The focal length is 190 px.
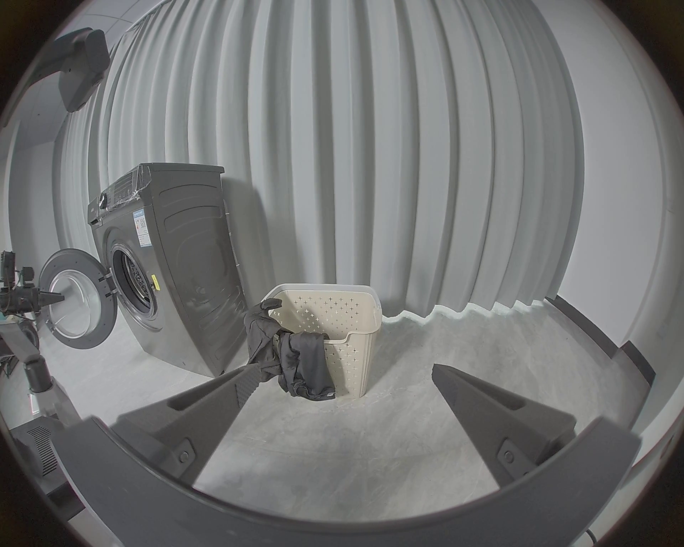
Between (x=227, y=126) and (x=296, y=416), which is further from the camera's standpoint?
(x=227, y=126)

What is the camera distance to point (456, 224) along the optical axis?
2.820 feet

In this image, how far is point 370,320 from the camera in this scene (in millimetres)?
670

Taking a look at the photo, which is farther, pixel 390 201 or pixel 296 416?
pixel 390 201

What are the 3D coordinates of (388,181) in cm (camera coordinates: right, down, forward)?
(21.2, -42.6, 79.2)

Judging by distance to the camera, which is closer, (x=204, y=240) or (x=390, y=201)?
(x=204, y=240)

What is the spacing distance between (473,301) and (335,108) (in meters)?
1.325

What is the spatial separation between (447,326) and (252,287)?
1.144m

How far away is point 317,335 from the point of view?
0.466m

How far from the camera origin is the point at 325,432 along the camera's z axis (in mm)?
494

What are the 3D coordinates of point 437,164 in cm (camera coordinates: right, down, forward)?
(44.0, -50.2, 72.3)

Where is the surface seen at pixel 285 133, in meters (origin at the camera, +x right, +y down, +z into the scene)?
(-0.277, -0.676, 0.745)

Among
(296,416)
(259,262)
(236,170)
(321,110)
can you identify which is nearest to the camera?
(296,416)

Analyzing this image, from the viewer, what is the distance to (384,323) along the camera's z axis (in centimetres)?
102.7

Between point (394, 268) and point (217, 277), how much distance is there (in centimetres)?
84.4

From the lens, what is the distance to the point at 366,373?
546mm

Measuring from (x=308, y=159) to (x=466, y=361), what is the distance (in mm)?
1188

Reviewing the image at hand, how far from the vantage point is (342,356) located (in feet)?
1.661

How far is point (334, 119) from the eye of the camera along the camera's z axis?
69.7 centimetres

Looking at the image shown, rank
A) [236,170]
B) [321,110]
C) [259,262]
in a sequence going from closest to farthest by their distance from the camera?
[321,110], [236,170], [259,262]

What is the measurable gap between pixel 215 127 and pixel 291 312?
1.066 m

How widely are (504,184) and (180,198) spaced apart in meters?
1.402

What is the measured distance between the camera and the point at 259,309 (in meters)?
0.523
